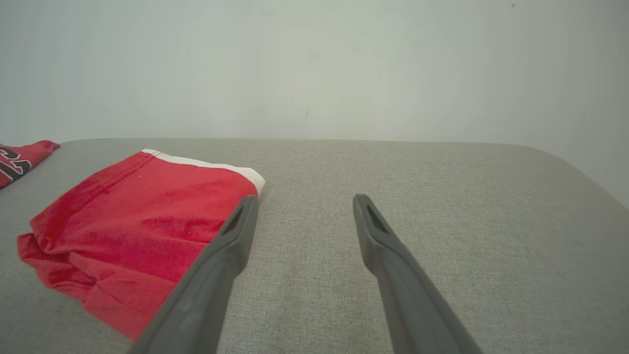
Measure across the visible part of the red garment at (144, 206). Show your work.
Real span ≈ 14.7 cm
Opposite edges: (70, 295), (185, 158)
Span in pixels = √((185 - 70)² + (295 - 158)²) = 179 px
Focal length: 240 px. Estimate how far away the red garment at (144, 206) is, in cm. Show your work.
Depth = focal length × real span / span in pixels = 240 × 14.7 / 179 = 19.7 cm
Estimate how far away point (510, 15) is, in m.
0.391
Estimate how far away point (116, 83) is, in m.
0.584
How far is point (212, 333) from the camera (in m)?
0.063
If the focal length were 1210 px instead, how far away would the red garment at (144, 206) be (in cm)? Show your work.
Depth = focal length × real span / span in pixels = 1210 × 14.7 / 179 = 99.4 cm
